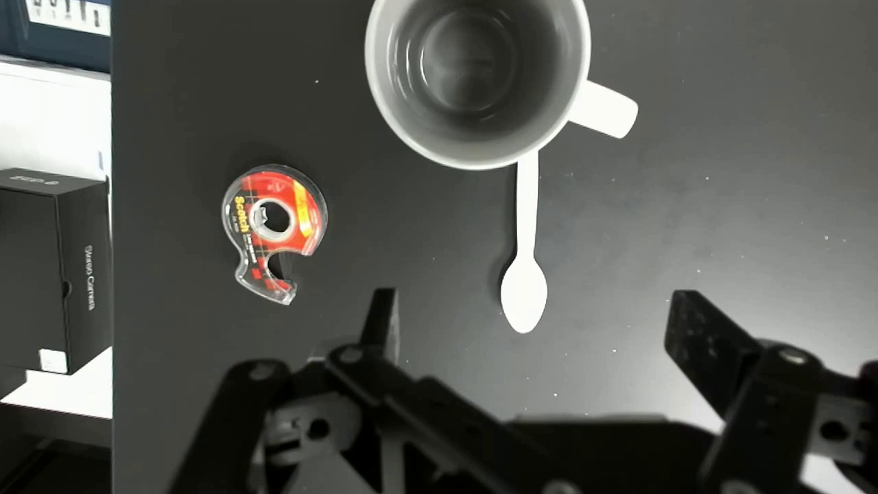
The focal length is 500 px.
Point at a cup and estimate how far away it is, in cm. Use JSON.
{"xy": [480, 84], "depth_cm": 30.4}
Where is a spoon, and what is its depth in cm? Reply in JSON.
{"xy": [523, 285], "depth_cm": 35.2}
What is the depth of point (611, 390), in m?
0.384
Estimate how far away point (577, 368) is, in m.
0.378
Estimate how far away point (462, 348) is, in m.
0.375
